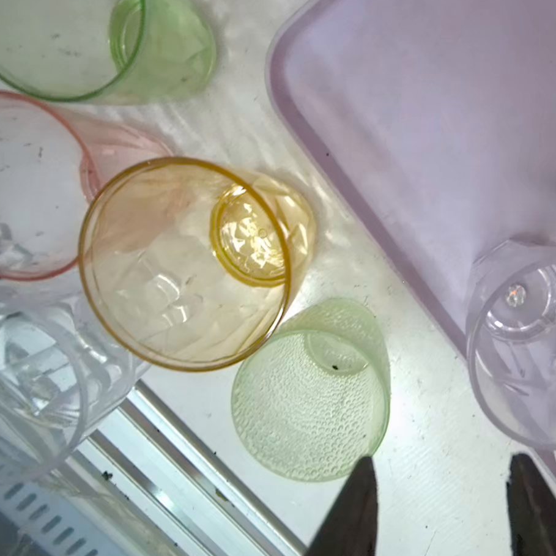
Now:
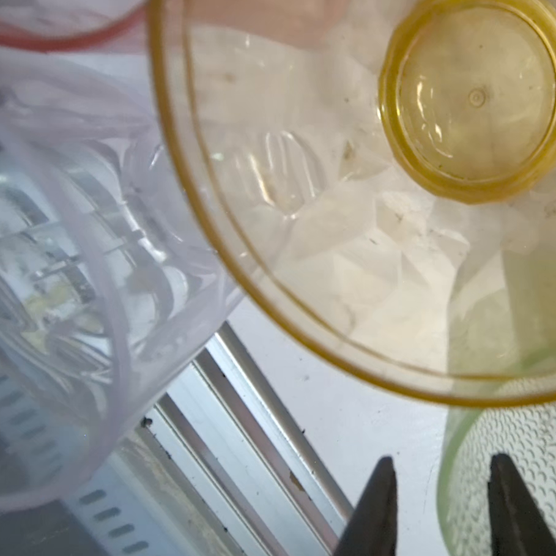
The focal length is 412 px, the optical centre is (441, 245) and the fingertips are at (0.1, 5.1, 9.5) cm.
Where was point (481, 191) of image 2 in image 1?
[279, 278]
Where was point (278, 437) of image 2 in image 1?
[200, 463]
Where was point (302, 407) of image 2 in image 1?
[211, 435]
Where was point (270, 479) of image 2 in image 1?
[201, 496]
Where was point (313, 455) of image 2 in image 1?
[226, 469]
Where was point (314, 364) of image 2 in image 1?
[213, 403]
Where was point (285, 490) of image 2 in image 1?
[213, 502]
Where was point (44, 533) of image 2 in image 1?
out of view
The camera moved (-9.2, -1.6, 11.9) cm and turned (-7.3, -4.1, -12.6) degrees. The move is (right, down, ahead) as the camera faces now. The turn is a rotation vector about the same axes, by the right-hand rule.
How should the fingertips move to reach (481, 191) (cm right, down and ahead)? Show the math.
Match in image 1: (279, 278)
Lens distortion: small
Without the rotation = (279, 278) rotated by (7.3, 4.1, 12.6) degrees = (314, 193)
Disparity in x = 314 − 481 = -167 px
Pixels from centre = 314 − 441 = -127 px
Depth = (focal length × move right − pixels from centre × move ahead) / disparity = (412 × (-9.2) − (-127) × 11.9) / (-167) = (-3790.4 − (-1511.3)) / (-167) = -2279.1 / (-167) = 13.6 cm
Right of the camera = (x − centre x) × depth / focal length = (481 − 441) × 13.6 / 412 = 1.3 cm
Down from the camera = (y − centre y) × depth / focal length = (191 − 245) × 13.6 / 412 = -1.8 cm
From the fingertips = (right, down, depth) − fingertips = (1.3, -1.8, 13.6) − (0.1, 5.1, 9.5) = (1.2, -6.9, 4.1) cm
If I closed now, would that point be between the fingertips? no
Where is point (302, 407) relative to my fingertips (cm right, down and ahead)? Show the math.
Match in image 1: (211, 435)
Lens distortion: small, but non-square pixels can throw off triangulation
Estimated depth ≈ 17.8 cm
Right of the camera ≈ -6.0 cm
Down from the camera ≈ 6.5 cm
From the fingertips = (right, down, depth) − fingertips = (-6.0, 6.5, 17.8) − (0.1, 5.1, 9.5) = (-6.1, 1.4, 8.3) cm
If I closed now, would that point be between the fingertips? no
